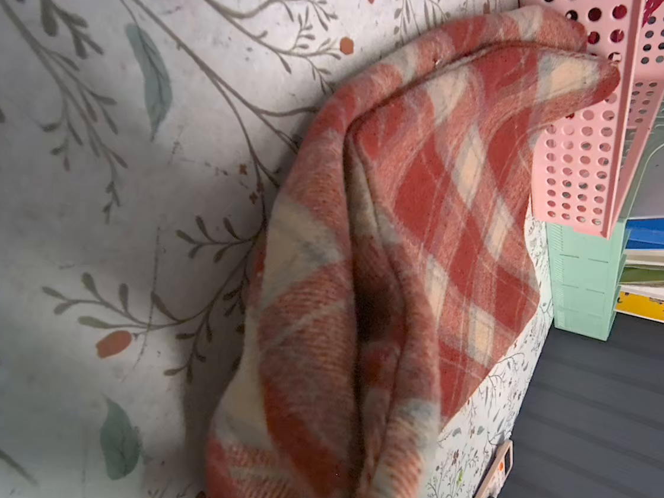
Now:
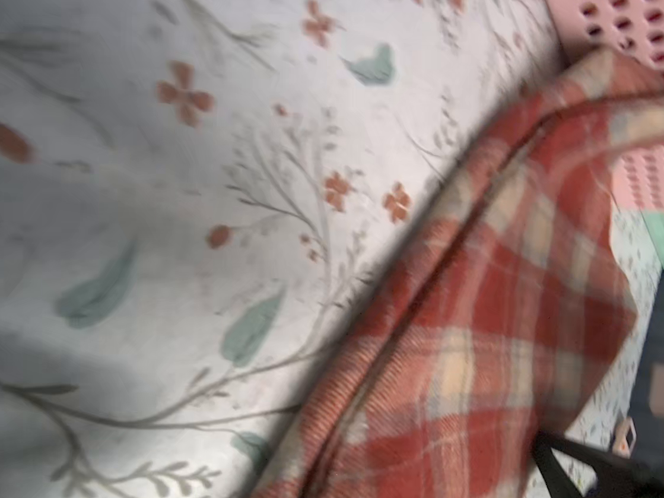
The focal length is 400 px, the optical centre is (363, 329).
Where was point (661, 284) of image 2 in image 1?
[550, 333]
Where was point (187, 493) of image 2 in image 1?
[49, 27]
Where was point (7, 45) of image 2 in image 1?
out of view
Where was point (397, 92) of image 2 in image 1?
out of view
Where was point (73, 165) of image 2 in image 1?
out of view
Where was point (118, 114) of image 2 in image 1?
out of view
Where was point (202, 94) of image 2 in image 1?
out of view
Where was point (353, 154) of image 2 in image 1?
out of view
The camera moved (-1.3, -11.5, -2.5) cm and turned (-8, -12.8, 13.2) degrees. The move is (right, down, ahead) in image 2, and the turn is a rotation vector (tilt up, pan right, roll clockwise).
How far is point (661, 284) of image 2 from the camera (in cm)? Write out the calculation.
Same point in image 1: (550, 333)
Lens distortion: small
With the camera's turn undone = (550, 333) rotated by (8, 12.8, -13.2) degrees = (666, 212)
Shift in y = 212 - 284 = -72 px
Pixels from centre = 212 - 329 = -117 px
Depth = (focal length * move down - pixels from centre * move ahead) / shift = (400 * (-11.5) - (-117) * (-2.5)) / (-72) = (-4600 - 292.5) / (-72) = -4892.5 / (-72) = 68.0 cm
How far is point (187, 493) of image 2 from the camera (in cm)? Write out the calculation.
Same point in image 1: (49, 27)
Lens distortion: small, but non-square pixels can throw off triangulation
Depth: about 12.9 cm
